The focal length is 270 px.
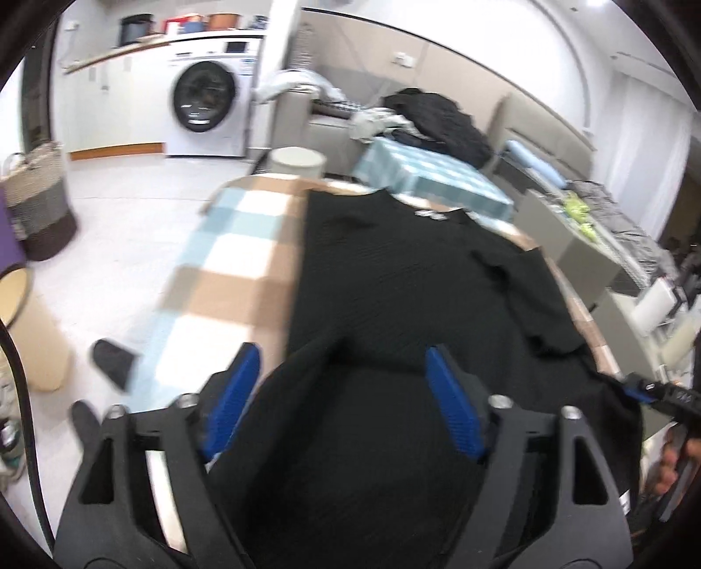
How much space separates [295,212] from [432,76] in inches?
99.30

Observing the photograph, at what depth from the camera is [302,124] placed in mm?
1405

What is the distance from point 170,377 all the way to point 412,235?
37.0cm

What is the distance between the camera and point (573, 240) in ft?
2.176

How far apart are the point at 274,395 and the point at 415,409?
118 mm

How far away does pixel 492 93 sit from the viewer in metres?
2.040

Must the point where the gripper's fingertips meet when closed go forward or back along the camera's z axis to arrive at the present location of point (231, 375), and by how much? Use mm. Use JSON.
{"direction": "back", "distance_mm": 43}

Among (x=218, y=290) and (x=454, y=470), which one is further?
(x=218, y=290)

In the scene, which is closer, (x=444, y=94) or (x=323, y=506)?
(x=323, y=506)

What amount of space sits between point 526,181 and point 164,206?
278.1cm

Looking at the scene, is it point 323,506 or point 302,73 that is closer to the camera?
point 323,506

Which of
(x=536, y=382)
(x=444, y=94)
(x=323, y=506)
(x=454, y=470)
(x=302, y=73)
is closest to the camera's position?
(x=323, y=506)

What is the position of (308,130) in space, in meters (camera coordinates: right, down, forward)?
(-0.213, -0.870, 1.431)

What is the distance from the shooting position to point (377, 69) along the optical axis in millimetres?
1845

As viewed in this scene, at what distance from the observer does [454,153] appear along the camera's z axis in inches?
59.55

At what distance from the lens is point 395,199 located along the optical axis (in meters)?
0.471

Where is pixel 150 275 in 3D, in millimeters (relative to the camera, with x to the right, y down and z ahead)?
(-740, -5, 841)

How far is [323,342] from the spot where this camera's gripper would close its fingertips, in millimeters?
93

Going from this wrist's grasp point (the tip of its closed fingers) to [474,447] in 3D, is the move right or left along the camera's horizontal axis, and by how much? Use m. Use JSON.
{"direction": "right", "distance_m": 0.039}

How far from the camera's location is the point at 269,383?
0.178 meters

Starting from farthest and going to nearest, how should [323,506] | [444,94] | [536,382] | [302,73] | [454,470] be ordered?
1. [444,94]
2. [302,73]
3. [536,382]
4. [454,470]
5. [323,506]

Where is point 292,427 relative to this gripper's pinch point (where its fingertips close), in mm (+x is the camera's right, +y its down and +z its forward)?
(-37, 74, 40)

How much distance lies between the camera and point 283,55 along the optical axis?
50.90 inches

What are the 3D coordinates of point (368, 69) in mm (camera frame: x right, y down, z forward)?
(210, -1797, 1835)

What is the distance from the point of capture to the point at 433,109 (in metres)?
1.538

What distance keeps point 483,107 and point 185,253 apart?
3066 millimetres

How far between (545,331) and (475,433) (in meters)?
0.355
